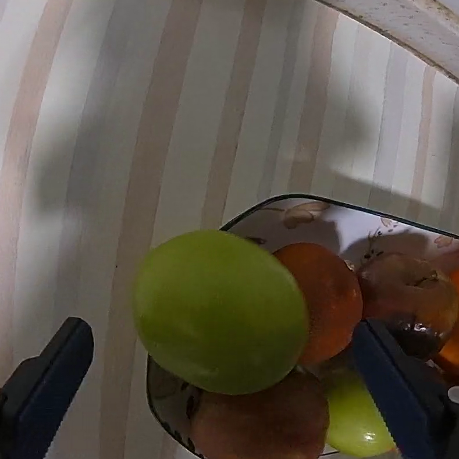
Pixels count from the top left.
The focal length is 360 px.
How much is the width of the green apple at (219, 312), in millimeters? 59
Find the distance between the green apple at (219, 312) and the camera. [millimeters] 100
